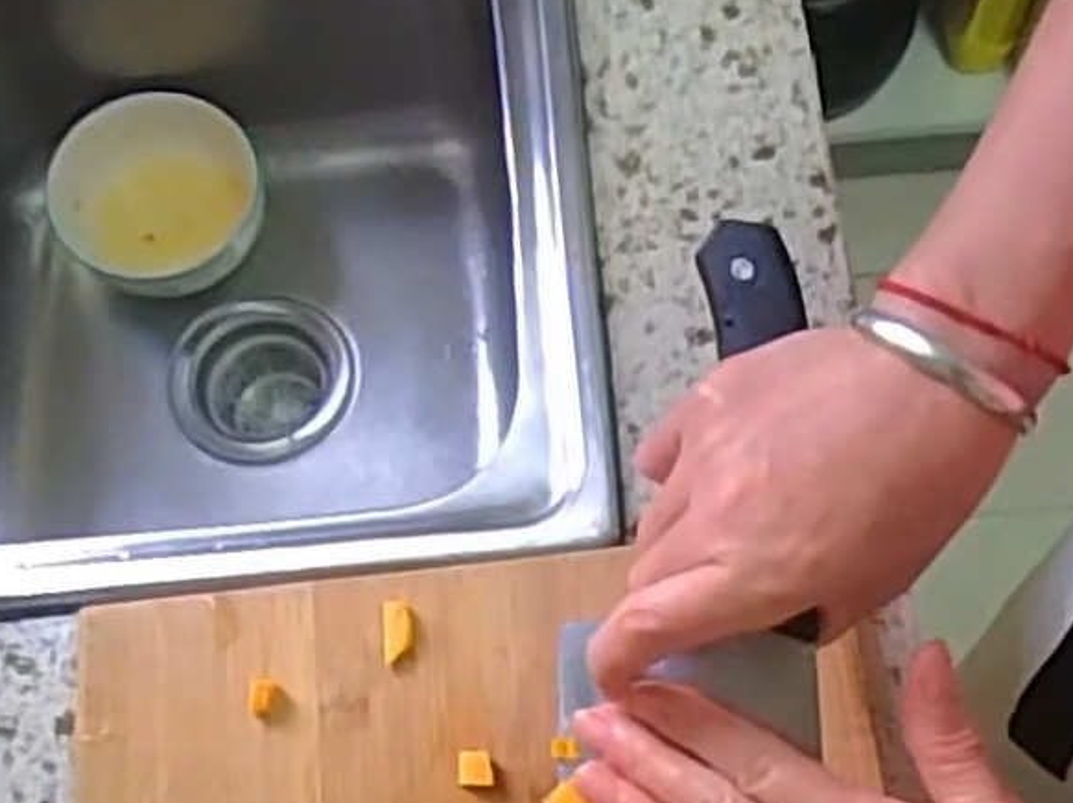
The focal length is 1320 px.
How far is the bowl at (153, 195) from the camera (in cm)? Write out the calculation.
Endpoints: (44, 194), (263, 194)
Real span ≈ 13.1 cm
Apparent span = 263 - 44 = 219 px
Depth = focal length × real span / apparent span = 1320 × 13.1 / 219 = 79.0 cm
